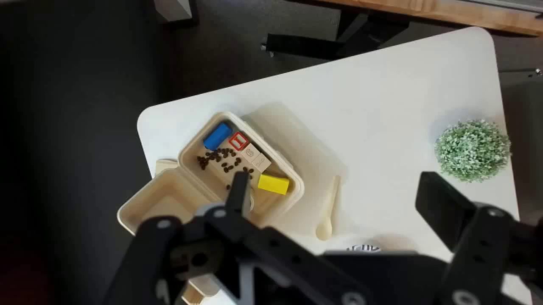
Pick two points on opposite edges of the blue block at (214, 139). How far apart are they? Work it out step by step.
Real span ≈ 6.2 cm
Endpoints: (206, 148), (227, 126)
Span in pixels = √((227 − 206)² + (148 − 126)²) = 30 px
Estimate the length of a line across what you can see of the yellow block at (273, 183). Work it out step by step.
Real span ≈ 6.0 cm
Endpoints: (259, 180), (287, 187)
Span in pixels = √((287 − 259)² + (187 − 180)²) = 29 px
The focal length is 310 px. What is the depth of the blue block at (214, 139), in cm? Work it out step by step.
Distance from the camera = focal length × real span ÷ span in pixels = 310 × 6.2 ÷ 30 = 64.1 cm
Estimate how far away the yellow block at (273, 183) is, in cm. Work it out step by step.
Distance from the camera = focal length × real span ÷ span in pixels = 310 × 6.0 ÷ 29 = 64.1 cm
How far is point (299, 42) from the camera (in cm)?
127.4
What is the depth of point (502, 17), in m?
0.624
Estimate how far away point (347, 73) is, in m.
0.642
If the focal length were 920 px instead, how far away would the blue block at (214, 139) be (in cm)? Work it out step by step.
Distance from the camera = focal length × real span ÷ span in pixels = 920 × 6.2 ÷ 30 = 190.1 cm
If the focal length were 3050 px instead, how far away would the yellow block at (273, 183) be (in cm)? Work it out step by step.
Distance from the camera = focal length × real span ÷ span in pixels = 3050 × 6.0 ÷ 29 = 631.0 cm
